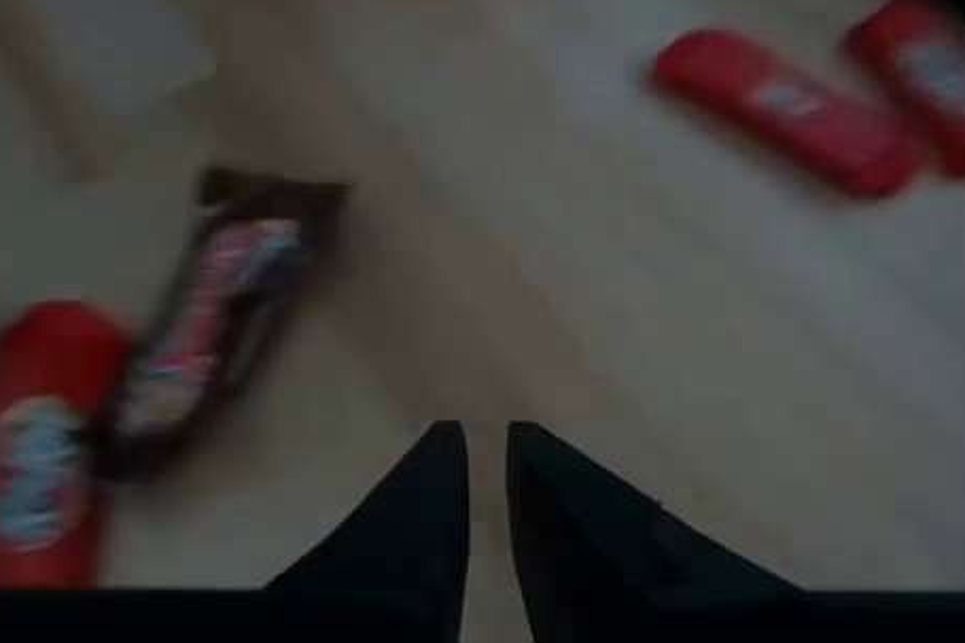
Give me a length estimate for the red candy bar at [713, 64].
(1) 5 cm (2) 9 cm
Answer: 2
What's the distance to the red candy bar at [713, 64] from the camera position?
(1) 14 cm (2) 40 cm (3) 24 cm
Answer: 3
